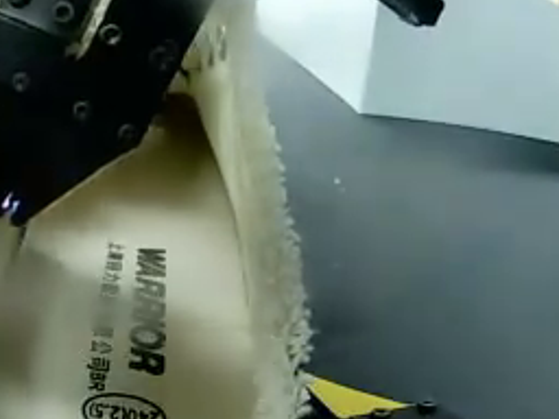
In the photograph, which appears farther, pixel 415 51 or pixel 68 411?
pixel 415 51

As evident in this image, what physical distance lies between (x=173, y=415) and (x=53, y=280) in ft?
0.170

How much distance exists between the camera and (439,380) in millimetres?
147

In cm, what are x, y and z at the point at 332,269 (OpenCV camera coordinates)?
(2.3, 2.4, 18.9)

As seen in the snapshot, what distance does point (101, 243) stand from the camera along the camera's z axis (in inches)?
5.08

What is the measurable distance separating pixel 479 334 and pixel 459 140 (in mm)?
234

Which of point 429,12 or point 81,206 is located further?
point 81,206

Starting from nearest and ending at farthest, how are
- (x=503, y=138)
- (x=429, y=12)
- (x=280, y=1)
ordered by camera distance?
(x=429, y=12)
(x=503, y=138)
(x=280, y=1)

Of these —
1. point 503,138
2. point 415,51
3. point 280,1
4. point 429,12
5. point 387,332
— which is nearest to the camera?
point 429,12

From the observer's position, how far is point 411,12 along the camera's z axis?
107mm

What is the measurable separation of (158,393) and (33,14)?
0.288ft

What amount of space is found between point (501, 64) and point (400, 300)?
0.308 m

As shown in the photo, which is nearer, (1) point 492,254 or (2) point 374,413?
(2) point 374,413

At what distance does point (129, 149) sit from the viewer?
0.098 m

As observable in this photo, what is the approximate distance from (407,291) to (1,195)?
0.509 ft

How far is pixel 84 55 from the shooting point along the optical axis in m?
0.087

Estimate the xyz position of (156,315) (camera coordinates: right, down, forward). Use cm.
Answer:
(-3.1, 2.7, 11.2)

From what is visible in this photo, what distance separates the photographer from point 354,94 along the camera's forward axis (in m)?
0.370

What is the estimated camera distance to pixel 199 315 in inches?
4.53

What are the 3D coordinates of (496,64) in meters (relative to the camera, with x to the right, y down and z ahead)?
(0.211, -0.128, 0.381)

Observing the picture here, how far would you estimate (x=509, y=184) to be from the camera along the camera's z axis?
0.314m

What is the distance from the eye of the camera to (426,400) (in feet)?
0.457

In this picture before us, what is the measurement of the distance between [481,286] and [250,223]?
14.9 cm
